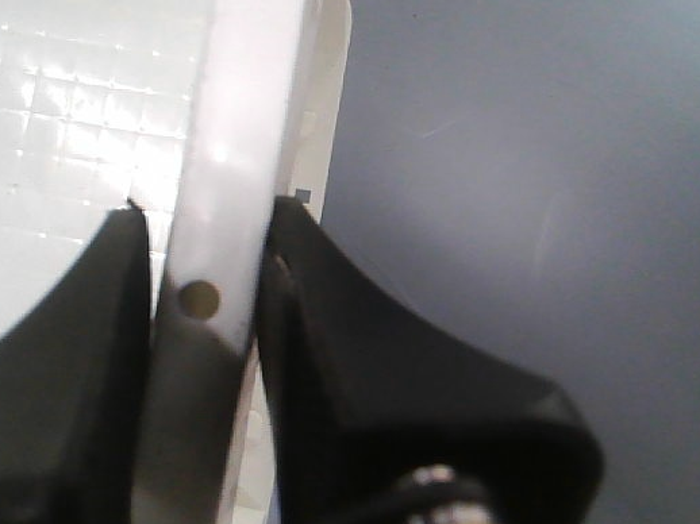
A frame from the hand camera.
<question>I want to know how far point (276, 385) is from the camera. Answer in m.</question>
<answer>0.102 m</answer>
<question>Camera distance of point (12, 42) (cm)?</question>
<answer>29.3 cm</answer>
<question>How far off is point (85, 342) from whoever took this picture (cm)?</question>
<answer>7.9 cm</answer>
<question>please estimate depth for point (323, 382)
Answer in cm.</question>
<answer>6.7 cm</answer>
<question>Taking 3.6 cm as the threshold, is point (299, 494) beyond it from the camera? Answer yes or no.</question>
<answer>yes</answer>
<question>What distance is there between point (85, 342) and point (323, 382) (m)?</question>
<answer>0.030 m</answer>
